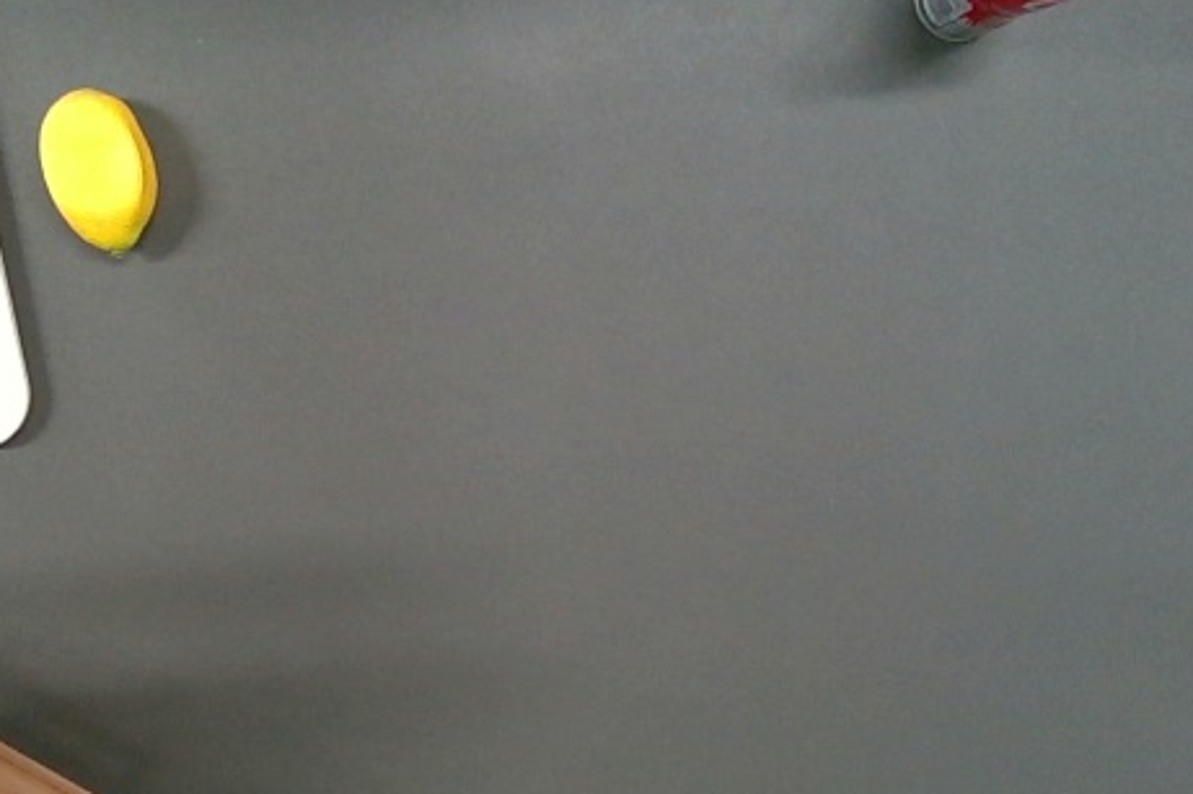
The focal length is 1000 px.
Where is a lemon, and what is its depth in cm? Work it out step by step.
Pixel: (91, 143)
Endpoints: (50, 195), (149, 145)
Size in the image = √((149 - 50)² + (195 - 145)²) = 111 px
Real size ≈ 5.9 cm
Distance = focal length × real size / size in the image = 1000 × 5.9 / 111 = 53.2 cm
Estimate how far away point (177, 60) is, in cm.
55.1
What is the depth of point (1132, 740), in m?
0.65
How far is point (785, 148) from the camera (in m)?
0.56
